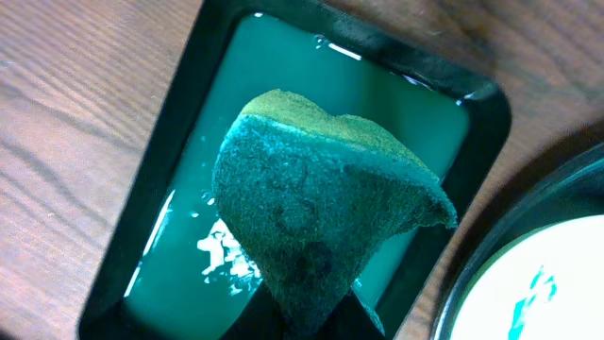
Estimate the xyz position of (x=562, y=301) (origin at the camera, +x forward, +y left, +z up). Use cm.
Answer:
(20.4, -17.4, -8.8)

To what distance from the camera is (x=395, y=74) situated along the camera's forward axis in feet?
0.677

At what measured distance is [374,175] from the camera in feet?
0.214

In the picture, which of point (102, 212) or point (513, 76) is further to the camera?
point (102, 212)

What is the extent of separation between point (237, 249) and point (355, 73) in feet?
0.503

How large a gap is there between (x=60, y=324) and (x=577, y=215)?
40.1 cm

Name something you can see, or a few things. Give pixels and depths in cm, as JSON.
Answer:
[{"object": "sponge", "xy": [321, 208], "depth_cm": 6.5}]

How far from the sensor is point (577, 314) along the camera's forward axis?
8.05 inches

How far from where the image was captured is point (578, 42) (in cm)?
19.7

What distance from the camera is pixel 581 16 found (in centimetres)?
19.6

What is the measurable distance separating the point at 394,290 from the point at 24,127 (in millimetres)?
308

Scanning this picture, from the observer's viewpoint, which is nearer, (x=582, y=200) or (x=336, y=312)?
(x=336, y=312)

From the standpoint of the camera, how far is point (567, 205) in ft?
0.661

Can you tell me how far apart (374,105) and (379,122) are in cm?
1.2

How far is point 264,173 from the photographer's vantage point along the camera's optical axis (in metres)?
0.067

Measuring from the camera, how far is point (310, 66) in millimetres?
212

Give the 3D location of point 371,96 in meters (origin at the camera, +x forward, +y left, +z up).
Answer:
(0.210, -0.046, 0.050)

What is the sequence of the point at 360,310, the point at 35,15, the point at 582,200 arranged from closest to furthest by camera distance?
the point at 360,310, the point at 582,200, the point at 35,15
